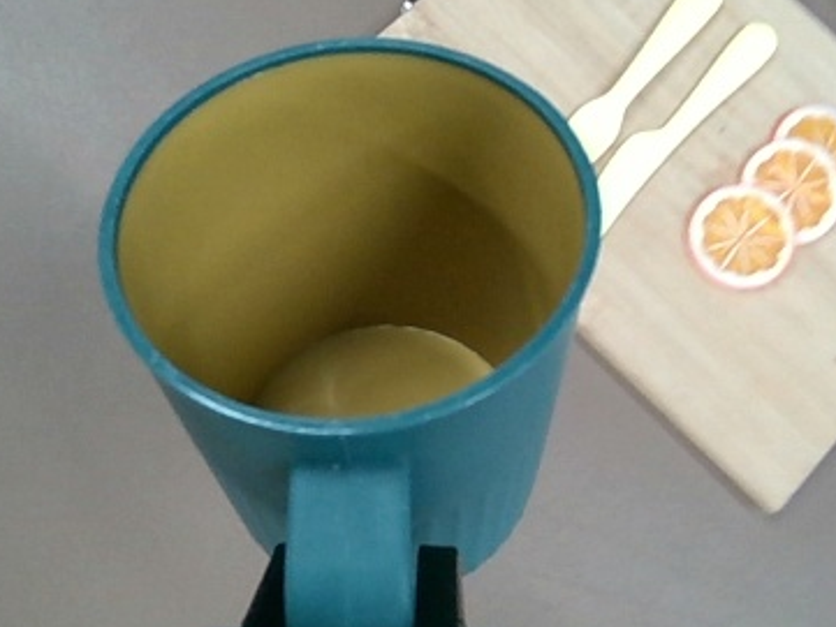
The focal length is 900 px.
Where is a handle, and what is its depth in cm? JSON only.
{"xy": [348, 561], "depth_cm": 12.9}
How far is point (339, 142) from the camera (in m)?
0.189
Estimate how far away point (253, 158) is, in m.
0.183
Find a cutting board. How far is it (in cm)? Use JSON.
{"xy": [765, 371], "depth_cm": 47.8}
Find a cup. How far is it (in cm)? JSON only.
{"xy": [348, 239], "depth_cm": 21.3}
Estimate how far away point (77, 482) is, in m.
0.442
